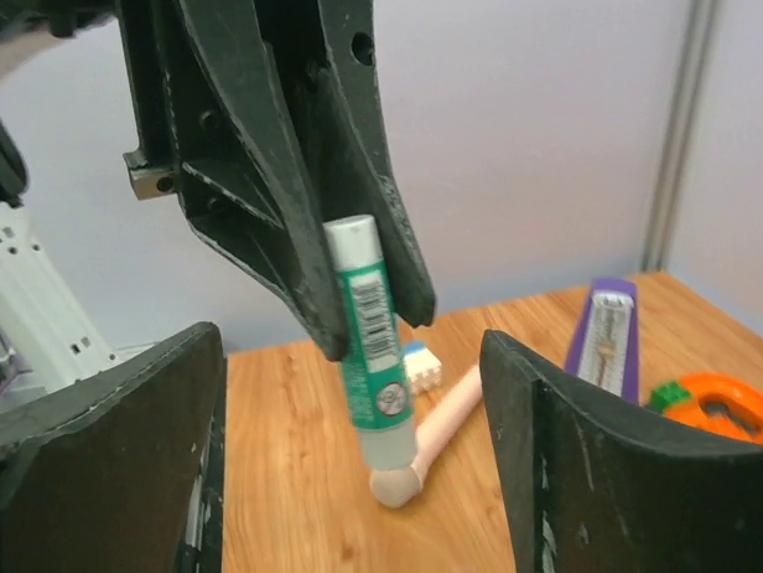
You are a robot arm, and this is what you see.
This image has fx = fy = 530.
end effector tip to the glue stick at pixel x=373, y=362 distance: 10 mm
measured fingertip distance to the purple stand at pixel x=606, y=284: 401 mm
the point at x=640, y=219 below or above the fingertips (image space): above
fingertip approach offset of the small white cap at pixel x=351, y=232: 18 mm
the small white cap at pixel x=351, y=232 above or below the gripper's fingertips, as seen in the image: above
